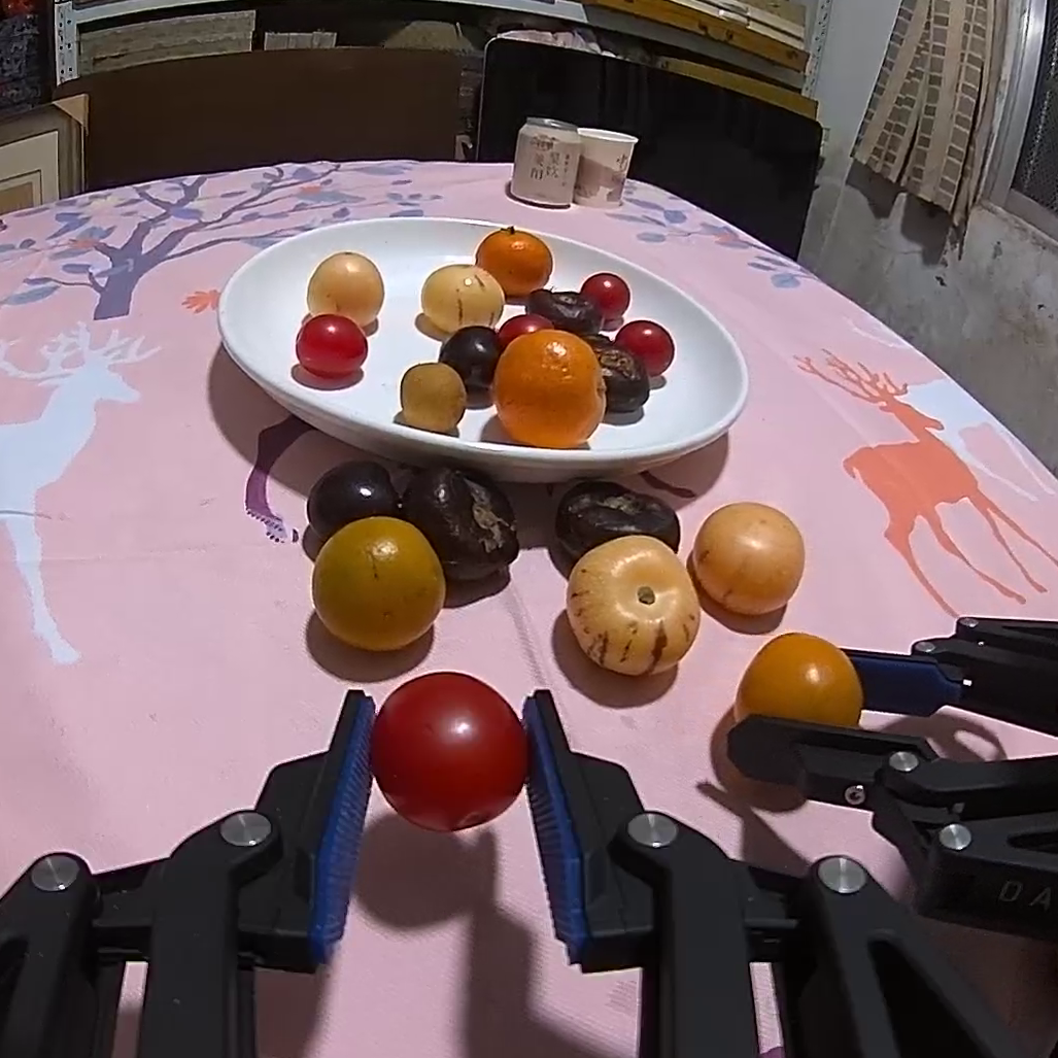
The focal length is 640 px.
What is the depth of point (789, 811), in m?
0.154
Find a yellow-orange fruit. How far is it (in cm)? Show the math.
Pixel: (379, 583)
Opposite edges: (366, 516), (389, 652)
Apparent size = sqrt((389 - 366)^2 + (652 - 516)^2) = 138 px
Actual size ≈ 3.8 cm
Distance = focal length * actual size / apparent size = 640 * 3.8 / 138 = 17.6 cm
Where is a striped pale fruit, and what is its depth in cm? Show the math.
Pixel: (634, 606)
Opposite edges: (611, 539), (652, 673)
Apparent size = sqrt((652 - 611)^2 + (673 - 539)^2) = 140 px
Actual size ≈ 4.0 cm
Distance = focal length * actual size / apparent size = 640 * 4.0 / 140 = 18.3 cm
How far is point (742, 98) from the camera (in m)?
1.169
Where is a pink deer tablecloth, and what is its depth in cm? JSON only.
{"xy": [44, 702], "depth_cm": 15.2}
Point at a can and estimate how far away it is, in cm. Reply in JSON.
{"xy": [544, 163], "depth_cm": 53.8}
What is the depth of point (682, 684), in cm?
18.4
